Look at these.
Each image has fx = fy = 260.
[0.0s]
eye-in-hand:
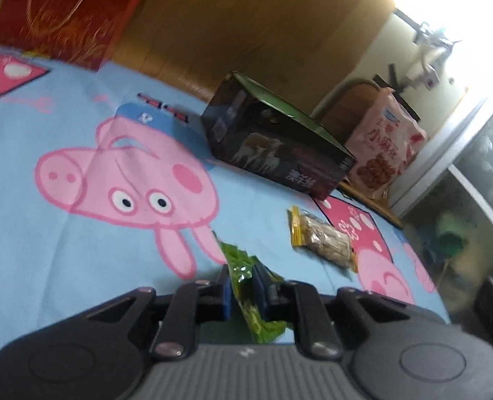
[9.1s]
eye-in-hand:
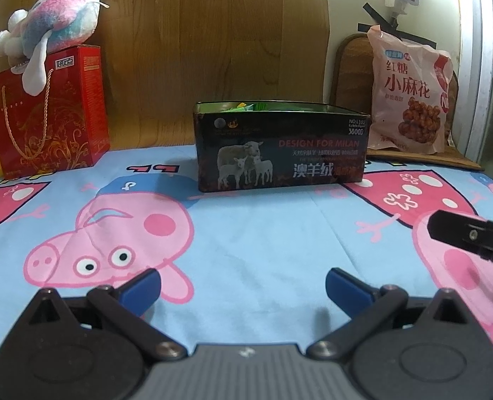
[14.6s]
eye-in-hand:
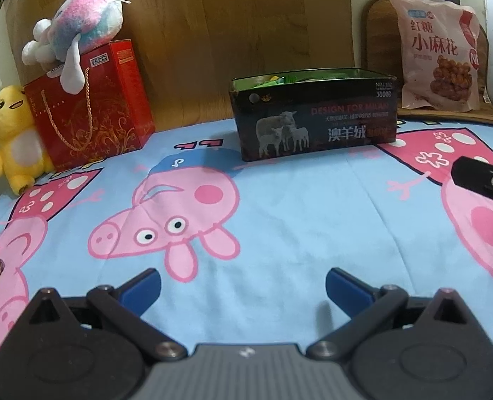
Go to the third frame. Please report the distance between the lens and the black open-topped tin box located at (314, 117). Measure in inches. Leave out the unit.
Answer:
10.8
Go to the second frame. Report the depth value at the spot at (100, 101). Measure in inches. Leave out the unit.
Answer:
15.0
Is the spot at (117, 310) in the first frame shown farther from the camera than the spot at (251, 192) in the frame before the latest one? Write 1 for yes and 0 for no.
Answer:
0
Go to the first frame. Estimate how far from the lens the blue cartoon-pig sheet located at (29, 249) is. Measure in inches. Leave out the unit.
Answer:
4.0
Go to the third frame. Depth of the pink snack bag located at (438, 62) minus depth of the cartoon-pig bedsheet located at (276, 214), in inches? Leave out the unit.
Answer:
4.0
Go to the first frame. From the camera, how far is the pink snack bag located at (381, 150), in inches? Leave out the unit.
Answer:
20.0
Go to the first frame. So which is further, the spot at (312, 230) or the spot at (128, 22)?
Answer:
spot at (128, 22)
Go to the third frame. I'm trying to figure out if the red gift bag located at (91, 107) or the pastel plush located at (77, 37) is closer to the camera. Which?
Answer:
pastel plush
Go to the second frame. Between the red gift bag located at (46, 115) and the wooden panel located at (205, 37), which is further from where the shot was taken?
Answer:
wooden panel
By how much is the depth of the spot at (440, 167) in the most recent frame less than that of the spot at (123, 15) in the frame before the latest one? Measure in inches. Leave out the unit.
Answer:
4.5
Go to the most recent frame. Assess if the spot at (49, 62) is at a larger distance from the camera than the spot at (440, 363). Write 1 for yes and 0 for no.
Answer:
1
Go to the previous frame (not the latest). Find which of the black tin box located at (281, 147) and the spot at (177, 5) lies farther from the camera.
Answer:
spot at (177, 5)
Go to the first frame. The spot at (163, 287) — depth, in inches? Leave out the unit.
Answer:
5.6
